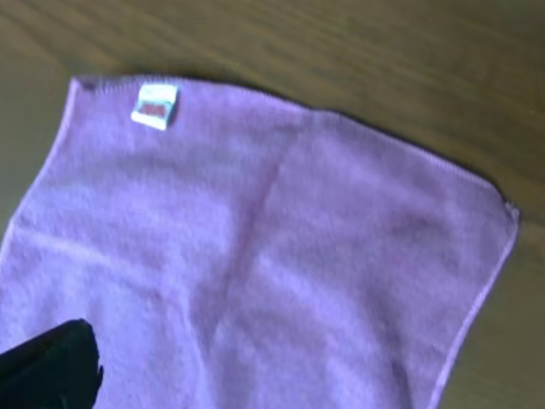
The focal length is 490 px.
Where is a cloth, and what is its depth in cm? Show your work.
Pixel: (259, 265)
Edges: (18, 206), (442, 388)
Size in pixels = sqrt((442 - 18)^2 + (388 - 206)^2) = 461 px
Physical size ≈ 28.4 cm
Depth = focal length * physical size / size in pixels = 490 * 28.4 / 461 = 30.2 cm
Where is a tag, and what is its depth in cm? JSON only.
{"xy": [156, 109], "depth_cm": 30.2}
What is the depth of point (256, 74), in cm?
31.2
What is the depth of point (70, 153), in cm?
30.8
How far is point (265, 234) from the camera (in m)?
0.30
